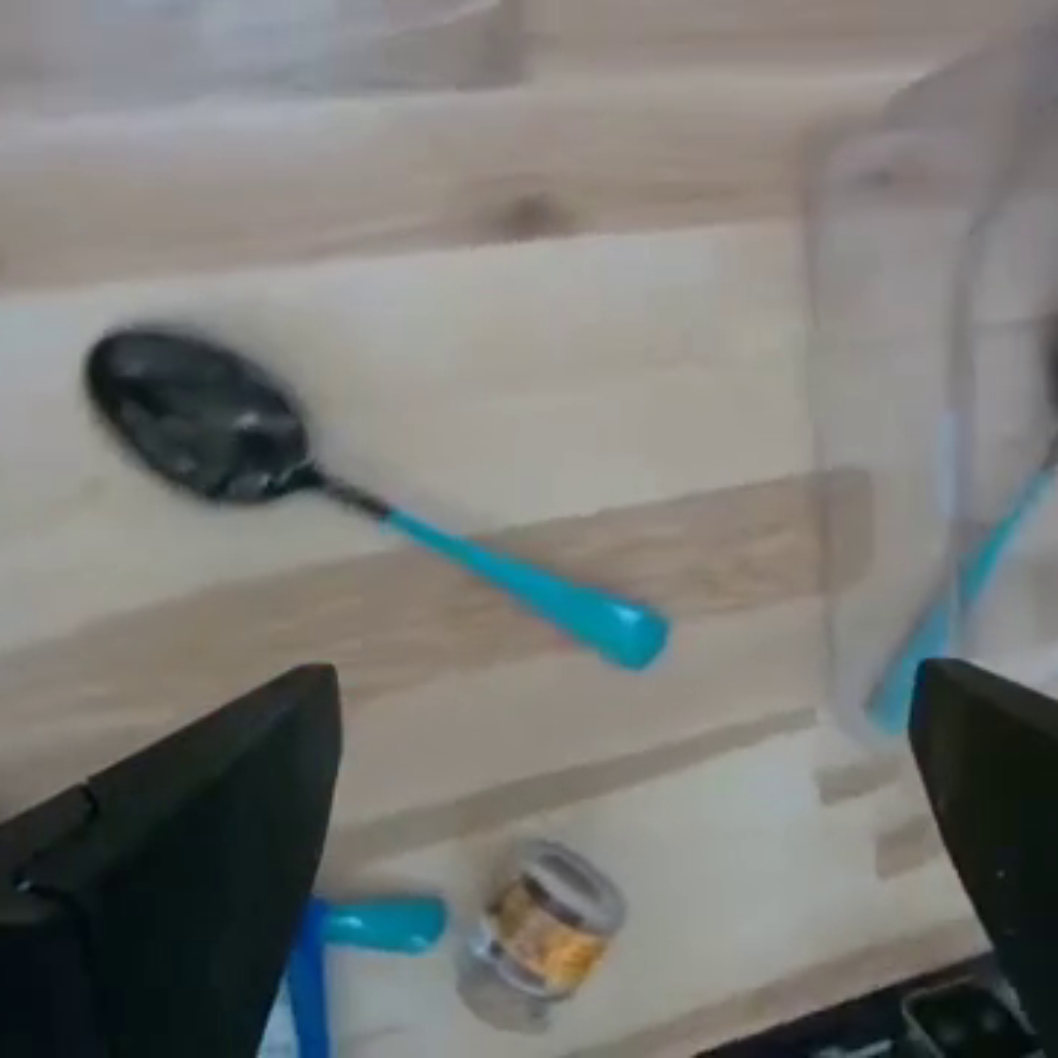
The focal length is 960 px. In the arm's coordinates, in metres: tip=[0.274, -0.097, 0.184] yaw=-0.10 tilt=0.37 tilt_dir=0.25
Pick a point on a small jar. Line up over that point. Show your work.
Small jar: at (548, 924)
Going straight down, the gripper lands at: (367, 467)
Error right in the image ≈ 0.045 m
Error up in the image ≈ -0.147 m
Image right, in the arm's axes = (cos(yaw), sin(yaw)) = (cos(-0.10), sin(-0.10)) = (0.995, -0.100)
Image up, in the arm's axes = (-sin(yaw), cos(yaw)) = (0.100, 0.995)
Move = error right × image right + error up × image up = 0.045 × (0.995, -0.100) + (-0.147) × (0.100, 0.995) = (0.030, -0.151) m
Goal = tip + move = (0.274, -0.097) + (0.030, -0.151) = (0.304, -0.248) m
Length of the move = √(0.030² + (-0.151)²) = 0.154 m
Lined up before the move (within 0.02 m)? 0.154 ≥ 0.02, so no
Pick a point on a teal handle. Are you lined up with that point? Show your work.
Teal handle: at (548, 592)
Going straight down, the gripper lands at: (367, 467)
Error right in the image ≈ 0.055 m
Error up in the image ≈ -0.043 m
Image right, in the arm's axes = (cos(yaw), sin(yaw)) = (cos(-0.10), sin(-0.10)) = (0.995, -0.100)
Image up, in the arm's axes = (-sin(yaw), cos(yaw)) = (0.100, 0.995)
Move = error right × image right + error up × image up = 0.055 × (0.995, -0.100) + (-0.043) × (0.100, 0.995) = (0.050, -0.048) m
Goal = tip + move = (0.274, -0.097) + (0.050, -0.048) = (0.324, -0.145) m
Length of the move = √(0.050² + (-0.048)²) = 0.069 m
Lined up (within 0.02 m)? 0.069 ≥ 0.02, so no
